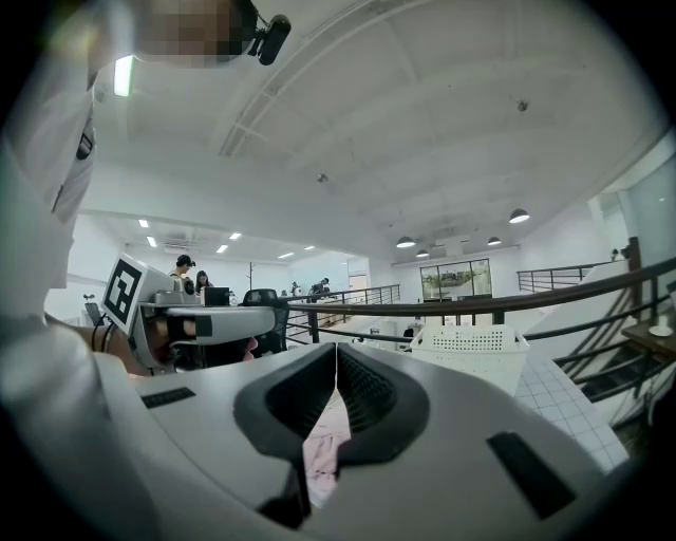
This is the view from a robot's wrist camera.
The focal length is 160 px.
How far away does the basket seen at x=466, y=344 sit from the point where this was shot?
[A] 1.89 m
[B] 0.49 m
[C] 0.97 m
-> B
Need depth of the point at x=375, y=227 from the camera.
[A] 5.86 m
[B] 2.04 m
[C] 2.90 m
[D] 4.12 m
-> A
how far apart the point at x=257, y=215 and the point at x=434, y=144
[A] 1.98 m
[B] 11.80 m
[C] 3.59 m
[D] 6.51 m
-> C
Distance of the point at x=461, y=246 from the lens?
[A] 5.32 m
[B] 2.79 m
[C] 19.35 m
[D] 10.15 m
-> A
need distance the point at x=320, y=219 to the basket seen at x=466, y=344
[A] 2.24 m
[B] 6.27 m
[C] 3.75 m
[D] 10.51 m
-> C
